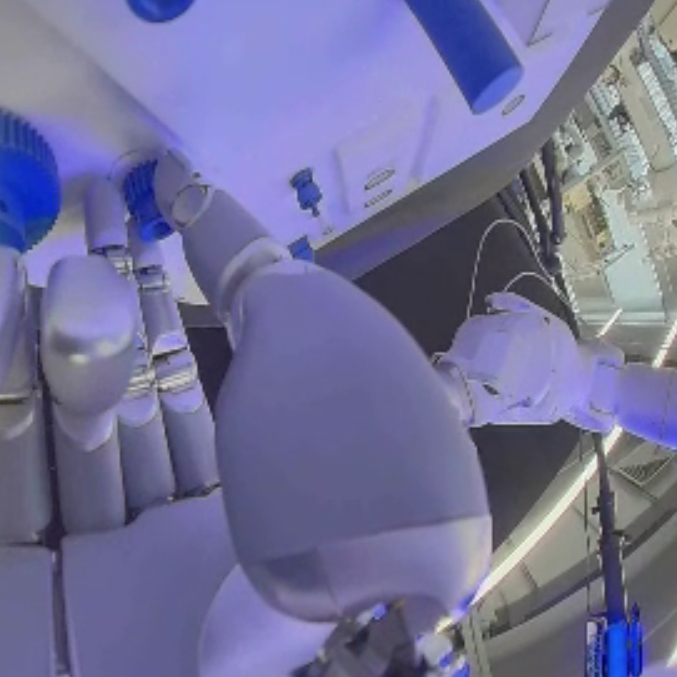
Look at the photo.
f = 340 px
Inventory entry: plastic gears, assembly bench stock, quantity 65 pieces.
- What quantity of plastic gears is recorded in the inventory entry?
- 65 pieces
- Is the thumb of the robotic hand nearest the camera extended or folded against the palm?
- Extended
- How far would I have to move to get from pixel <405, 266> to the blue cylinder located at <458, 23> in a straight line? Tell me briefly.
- 71.8 centimetres
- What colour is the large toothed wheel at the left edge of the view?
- The large toothed wheel is blue.
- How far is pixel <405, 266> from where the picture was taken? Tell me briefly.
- 77.1 centimetres from the camera.
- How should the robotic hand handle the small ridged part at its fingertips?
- It should hold the part gently but securely between the thumb and fingers so that it does not slip.
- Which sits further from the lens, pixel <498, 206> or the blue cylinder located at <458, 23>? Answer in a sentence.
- Pixel <498, 206> lies farther out.
